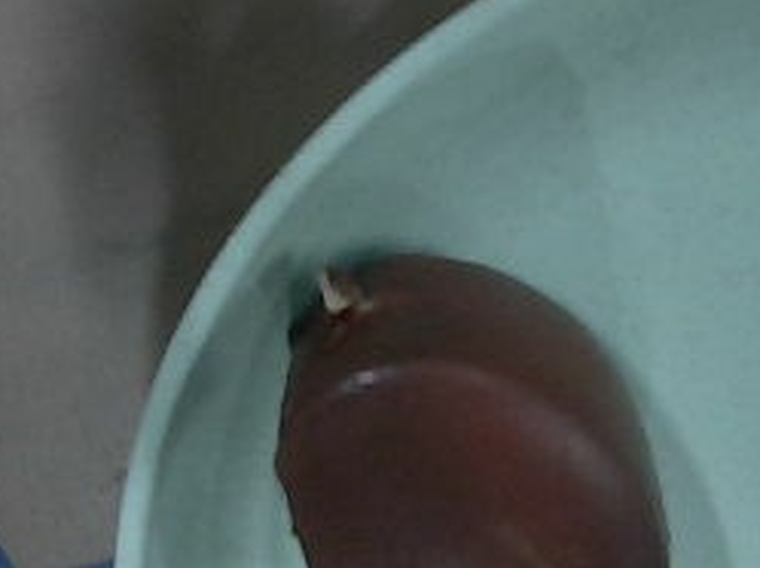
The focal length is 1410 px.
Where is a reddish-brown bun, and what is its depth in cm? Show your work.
Pixel: (474, 566)
Edge pixels: (307, 566), (647, 469)
Size in the image = sqrt((647 - 307)^2 + (566 - 469)^2) = 354 px
True size: about 4.0 cm
Depth = focal length * true size / size in the image = 1410 * 4.0 / 354 = 15.9 cm
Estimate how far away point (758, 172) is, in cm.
17.8
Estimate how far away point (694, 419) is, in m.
0.19
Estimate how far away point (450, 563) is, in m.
0.15
